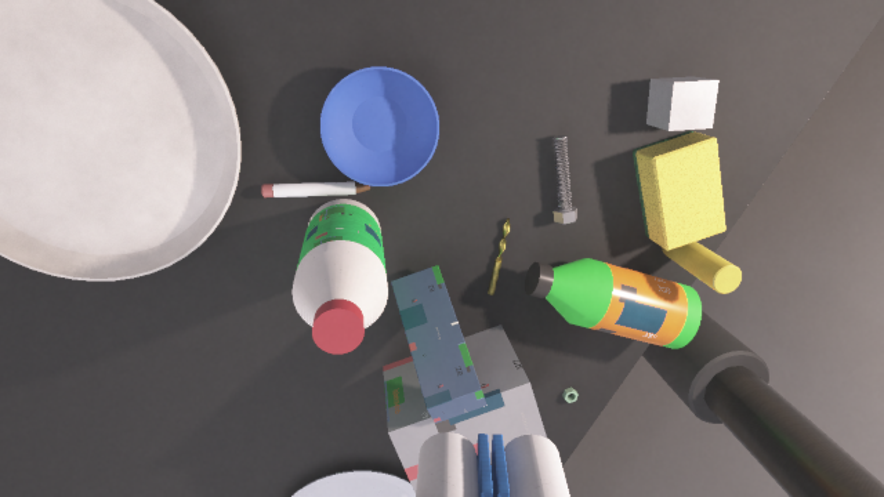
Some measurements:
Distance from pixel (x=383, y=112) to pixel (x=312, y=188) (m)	0.08
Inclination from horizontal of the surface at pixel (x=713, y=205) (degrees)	0
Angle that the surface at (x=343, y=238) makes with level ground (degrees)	90
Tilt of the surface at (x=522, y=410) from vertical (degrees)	90
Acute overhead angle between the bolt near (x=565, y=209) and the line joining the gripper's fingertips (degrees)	81
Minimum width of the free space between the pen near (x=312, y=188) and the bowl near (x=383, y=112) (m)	0.01
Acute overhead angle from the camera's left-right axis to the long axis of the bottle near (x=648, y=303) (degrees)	19
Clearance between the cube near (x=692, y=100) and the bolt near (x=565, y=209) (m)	0.07
